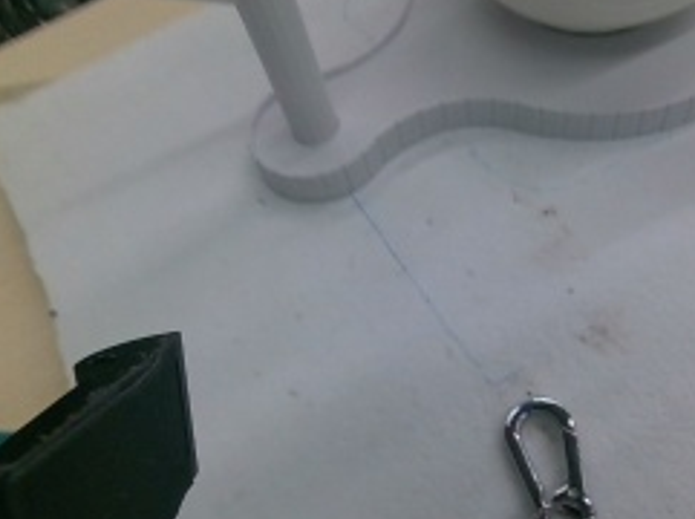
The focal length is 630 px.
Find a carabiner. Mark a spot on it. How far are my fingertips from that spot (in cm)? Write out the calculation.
Where the fingertips would meet: pixel (477, 367), depth ≈ 11.4 cm
Carabiner: pixel (566, 500), depth ≈ 19.6 cm
Forward = object depth - fingertip depth = 19.6 - 11.4 = 8.2 cm
Right of the fingertips ≈ 3.5 cm
Down from the fingertips ≈ 4.7 cm
Total distance = √(forward² + right² + down²) = √(8.2² + 3.5² + 4.7²) = 10.1 cm
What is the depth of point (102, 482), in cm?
7.2
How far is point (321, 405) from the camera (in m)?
0.22
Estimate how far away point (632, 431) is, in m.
0.21
